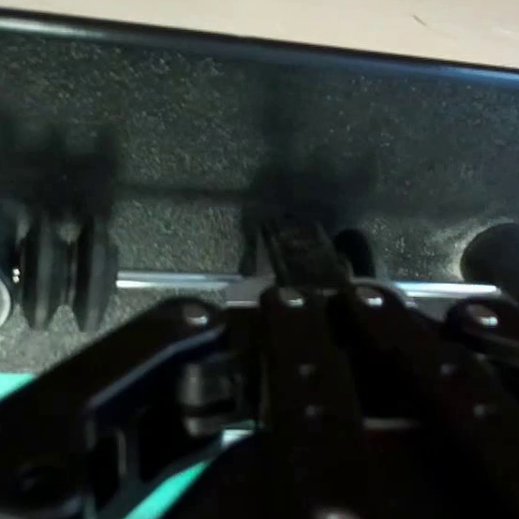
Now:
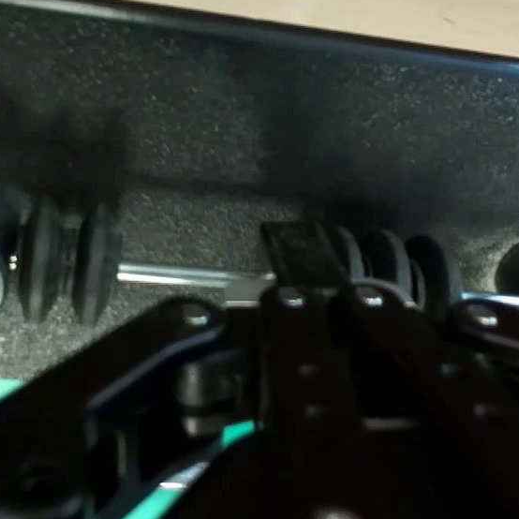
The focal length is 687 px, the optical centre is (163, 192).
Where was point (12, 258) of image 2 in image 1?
[15, 272]
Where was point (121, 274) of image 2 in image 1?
[119, 282]
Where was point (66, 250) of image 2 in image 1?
[66, 264]
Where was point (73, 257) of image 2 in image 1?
[73, 269]
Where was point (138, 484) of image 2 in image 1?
on the gripper
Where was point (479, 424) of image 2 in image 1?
on the gripper
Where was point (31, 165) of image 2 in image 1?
[26, 179]
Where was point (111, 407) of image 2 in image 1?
on the gripper
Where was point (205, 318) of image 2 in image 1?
on the gripper
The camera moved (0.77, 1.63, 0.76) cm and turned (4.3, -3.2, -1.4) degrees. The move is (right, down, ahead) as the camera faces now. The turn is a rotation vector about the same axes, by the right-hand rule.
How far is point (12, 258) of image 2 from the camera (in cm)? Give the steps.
In image 1: (15, 272)
Lens distortion: small
With the camera's turn undone = (15, 272) rotated by (-4.3, 3.2, 1.4) degrees = (51, 321)
Disparity in y = 321 - 258 = 63 px
Pixels from centre = 321 - 192 = 129 px
Depth = (focal length * move down - pixels from centre * move ahead) / disparity = (687 * 1.63 - 129 * 0.76) / 63 = (1119.81 - 98.04) / 63 = 1021.77 / 63 = 16.2 cm
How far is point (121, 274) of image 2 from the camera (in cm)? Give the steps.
In image 1: (119, 282)
Lens distortion: small
With the camera's turn undone = (119, 282) rotated by (-4.3, 3.2, 1.4) degrees = (154, 334)
Disparity in y = 334 - 274 = 60 px
Pixels from centre = 334 - 192 = 142 px
Depth = (focal length * move down - pixels from centre * move ahead) / disparity = (687 * 1.63 - 142 * 0.76) / 60 = (1119.81 - 107.92) / 60 = 1011.89 / 60 = 16.9 cm
